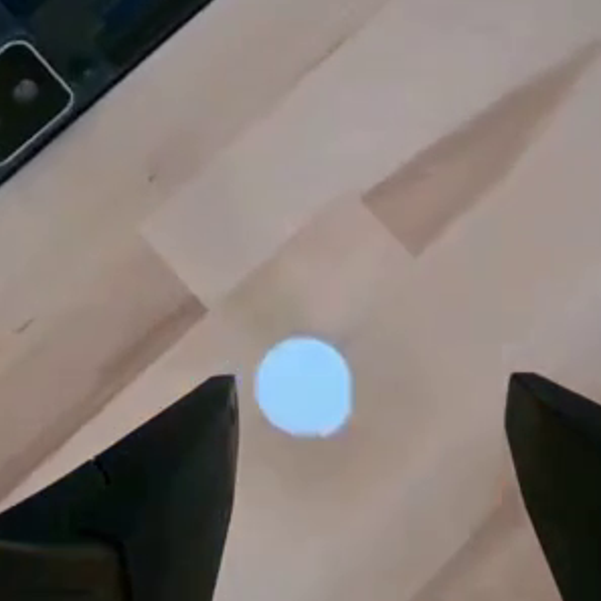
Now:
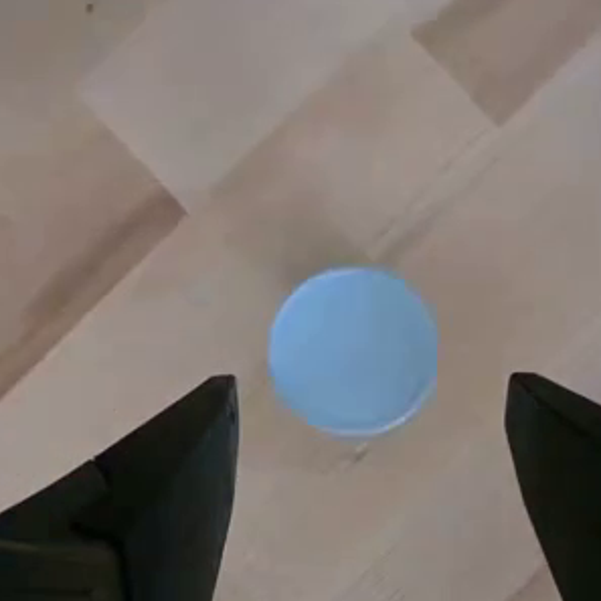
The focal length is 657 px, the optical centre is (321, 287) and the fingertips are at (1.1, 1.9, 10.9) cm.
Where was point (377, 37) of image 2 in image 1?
[336, 200]
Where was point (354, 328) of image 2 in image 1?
[312, 380]
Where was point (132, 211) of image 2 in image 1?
[170, 308]
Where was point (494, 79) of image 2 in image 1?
[411, 229]
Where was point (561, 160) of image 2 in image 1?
[454, 281]
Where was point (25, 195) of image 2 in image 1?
[100, 296]
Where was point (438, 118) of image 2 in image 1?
[375, 252]
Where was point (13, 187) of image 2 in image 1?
[92, 291]
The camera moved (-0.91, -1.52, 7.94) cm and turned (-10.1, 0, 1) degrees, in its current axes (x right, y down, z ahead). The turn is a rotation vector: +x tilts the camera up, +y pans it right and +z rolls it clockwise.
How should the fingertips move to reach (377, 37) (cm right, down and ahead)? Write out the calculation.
Same point in image 1: (336, 200)
Lens distortion: small
Without the rotation = (336, 200) rotated by (10.1, 0, -1) degrees = (334, 78)
Parallax in x = 334 − 377 = -43 px
Pixels from centre = 334 − 321 = 13 px
Depth = (focal length × move right − pixels from centre × move ahead) ÷ parallax = (657 × (-0.91) − 13 × 7.94) ÷ (-43) = (-597.87 − 103.22) ÷ (-43) = -701.09 ÷ (-43) = 16.3 cm
Right of the camera = (x − centre x) × depth ÷ focal length = (377 − 321) × 16.3 ÷ 657 = 1.4 cm
Down from the camera = (y − centre y) × depth ÷ focal length = (37 − 287) × 16.3 ÷ 657 = -6.2 cm
From the fingertips = (right, down, depth) − fingertips = (1.4, -6.2, 16.3) − (1.1, 1.9, 10.9) = (0.3, -8.1, 5.4) cm
If I closed now, would that point be between the fingertips? no
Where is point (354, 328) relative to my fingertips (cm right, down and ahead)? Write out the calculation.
Same point in image 1: (312, 380)
Lens distortion: small
Without the rotation = (312, 380) rotated by (10.1, 0, -1) degrees = (313, 264)
Parallax in y = 264 − 328 = -64 px
Pixels from centre = 264 − 287 = -23 px
Depth = (focal length × move down − pixels from centre × move ahead) ÷ parallax = (657 × (-1.52) − (-23) × 7.94) ÷ (-64) = (-998.64 − (-182.62)) ÷ (-64) = -816.02 ÷ (-64) = 12.8 cm
Right of the camera = (x − centre x) × depth ÷ focal length = (354 − 321) × 12.8 ÷ 657 = 0.6 cm
Down from the camera = (y − centre y) × depth ÷ focal length = (328 − 287) × 12.8 ÷ 657 = 0.8 cm
From the fingertips = (right, down, depth) − fingertips = (0.6, 0.8, 12.8) − (1.1, 1.9, 10.9) = (-0.5, -1.1, 1.9) cm
If I closed now, would that point be between the fingertips? no
